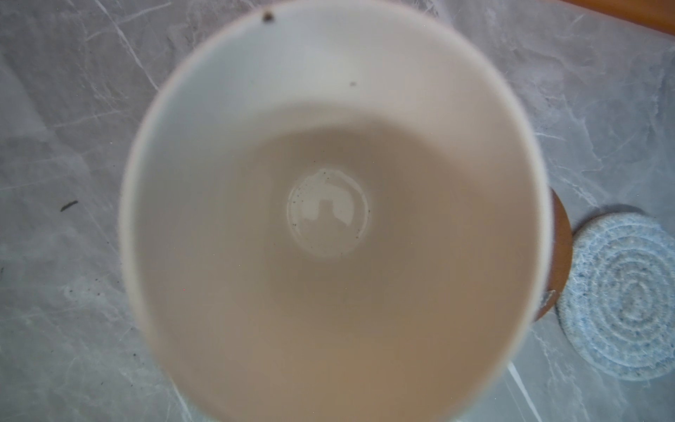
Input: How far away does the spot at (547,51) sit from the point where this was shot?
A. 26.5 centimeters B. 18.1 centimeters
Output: B
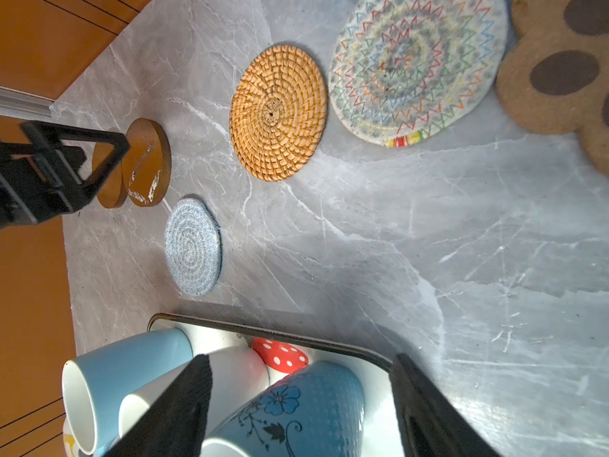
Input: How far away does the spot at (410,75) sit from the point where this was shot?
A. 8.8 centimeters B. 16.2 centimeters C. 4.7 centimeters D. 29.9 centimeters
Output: B
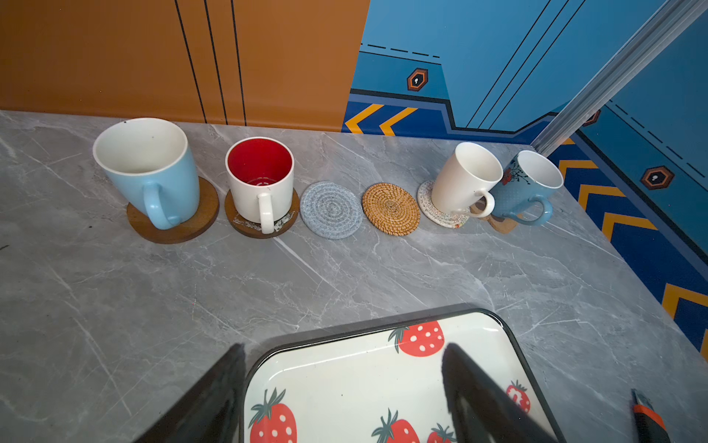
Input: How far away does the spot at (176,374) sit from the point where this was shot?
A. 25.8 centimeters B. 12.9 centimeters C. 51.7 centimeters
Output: A
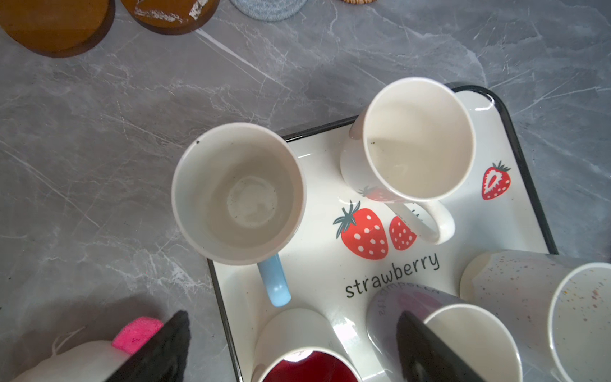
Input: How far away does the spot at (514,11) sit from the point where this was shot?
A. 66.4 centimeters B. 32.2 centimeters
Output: B
